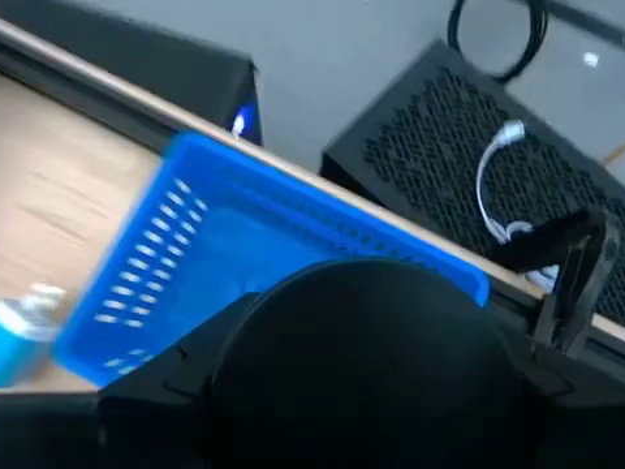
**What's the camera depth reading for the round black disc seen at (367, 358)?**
Approx. 6.5 cm.

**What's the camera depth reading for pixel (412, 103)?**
Approx. 56.7 cm.

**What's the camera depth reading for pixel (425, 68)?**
Approx. 58.0 cm.

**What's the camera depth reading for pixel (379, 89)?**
Approx. 117.9 cm.

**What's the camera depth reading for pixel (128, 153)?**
Approx. 24.3 cm.

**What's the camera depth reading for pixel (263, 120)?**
Approx. 113.6 cm.

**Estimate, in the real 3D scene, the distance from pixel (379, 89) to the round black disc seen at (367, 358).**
Approx. 120.4 cm.

